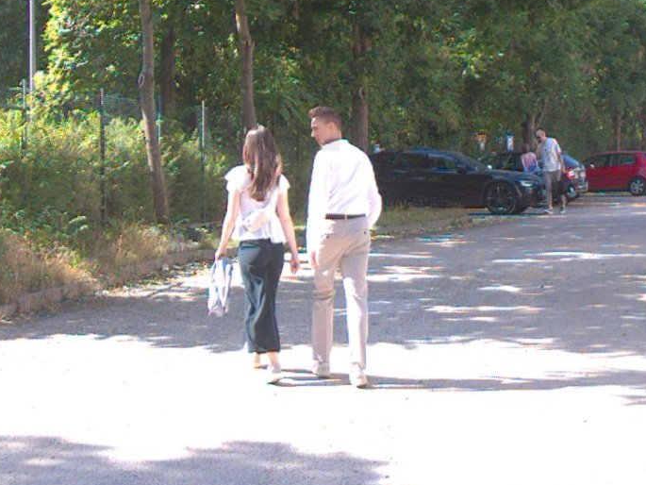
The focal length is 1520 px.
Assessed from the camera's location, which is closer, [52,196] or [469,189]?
[52,196]

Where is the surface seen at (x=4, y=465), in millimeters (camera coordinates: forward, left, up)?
(7584, 1579, -1052)

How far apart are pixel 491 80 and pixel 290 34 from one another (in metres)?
16.4

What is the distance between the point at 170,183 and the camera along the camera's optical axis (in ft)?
74.9

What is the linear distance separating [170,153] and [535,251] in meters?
5.81

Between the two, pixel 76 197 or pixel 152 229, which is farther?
pixel 152 229

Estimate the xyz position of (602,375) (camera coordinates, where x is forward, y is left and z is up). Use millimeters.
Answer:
(10452, -1895, -853)

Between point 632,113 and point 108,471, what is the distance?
6258 cm

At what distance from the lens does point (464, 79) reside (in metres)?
44.8

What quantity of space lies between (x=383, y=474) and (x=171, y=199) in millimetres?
15627

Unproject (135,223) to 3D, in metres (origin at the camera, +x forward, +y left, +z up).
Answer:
(19.68, 2.42, 0.24)

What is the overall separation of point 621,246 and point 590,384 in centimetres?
1155

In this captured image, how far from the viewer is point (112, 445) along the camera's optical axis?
26.7 feet

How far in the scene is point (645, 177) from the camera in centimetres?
5163

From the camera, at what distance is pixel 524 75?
5092 centimetres

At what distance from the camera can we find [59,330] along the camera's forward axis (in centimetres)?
1307

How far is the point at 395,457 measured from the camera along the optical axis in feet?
25.8

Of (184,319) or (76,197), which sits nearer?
(184,319)

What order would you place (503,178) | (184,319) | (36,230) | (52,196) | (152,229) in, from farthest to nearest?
(503,178) > (152,229) > (52,196) > (36,230) > (184,319)

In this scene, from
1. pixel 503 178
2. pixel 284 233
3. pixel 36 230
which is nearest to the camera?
pixel 284 233

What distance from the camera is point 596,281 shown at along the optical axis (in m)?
16.5

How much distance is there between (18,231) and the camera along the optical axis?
16.5 metres

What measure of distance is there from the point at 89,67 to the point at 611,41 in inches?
1569
